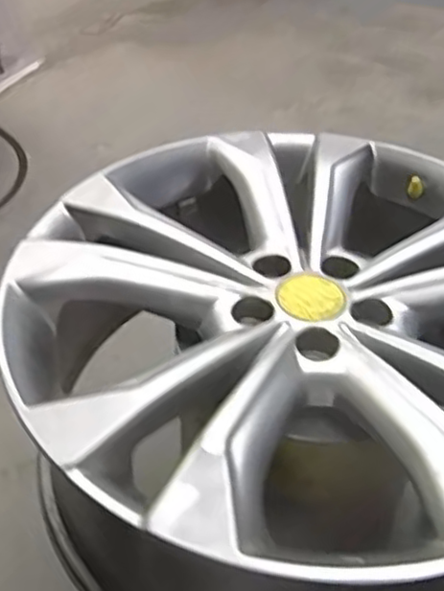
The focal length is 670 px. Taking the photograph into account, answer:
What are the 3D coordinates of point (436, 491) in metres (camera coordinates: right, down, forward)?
(0.145, 0.132, 0.448)

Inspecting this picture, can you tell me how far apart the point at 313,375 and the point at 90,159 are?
4.263 feet

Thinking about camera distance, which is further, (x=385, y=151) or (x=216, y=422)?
(x=385, y=151)

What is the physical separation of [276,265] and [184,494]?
281mm

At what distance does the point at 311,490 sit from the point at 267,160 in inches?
13.81

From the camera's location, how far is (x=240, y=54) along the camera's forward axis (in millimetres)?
2010

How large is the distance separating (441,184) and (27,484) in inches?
24.90

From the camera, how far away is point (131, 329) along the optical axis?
1.150 m

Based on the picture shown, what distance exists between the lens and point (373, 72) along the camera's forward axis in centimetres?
184.7

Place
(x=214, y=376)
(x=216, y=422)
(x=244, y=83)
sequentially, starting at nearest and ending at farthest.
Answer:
(x=216, y=422) < (x=214, y=376) < (x=244, y=83)

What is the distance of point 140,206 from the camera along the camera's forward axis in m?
0.671

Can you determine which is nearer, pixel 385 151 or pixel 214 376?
pixel 214 376

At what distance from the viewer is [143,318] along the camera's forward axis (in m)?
1.160

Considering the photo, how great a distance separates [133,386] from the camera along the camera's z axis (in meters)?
0.486

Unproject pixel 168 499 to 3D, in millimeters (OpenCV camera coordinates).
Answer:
(-33, 128, 428)

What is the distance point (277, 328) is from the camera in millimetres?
577

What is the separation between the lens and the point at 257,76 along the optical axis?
1842 millimetres

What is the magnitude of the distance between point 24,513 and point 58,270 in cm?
40.0

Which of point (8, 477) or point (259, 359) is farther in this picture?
point (8, 477)

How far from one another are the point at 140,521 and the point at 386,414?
0.663 ft

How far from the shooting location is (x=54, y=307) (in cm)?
58.6

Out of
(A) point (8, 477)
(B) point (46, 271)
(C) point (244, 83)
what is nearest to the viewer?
(B) point (46, 271)

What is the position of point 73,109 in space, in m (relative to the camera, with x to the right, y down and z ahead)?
(-0.396, -0.501, 1.806)
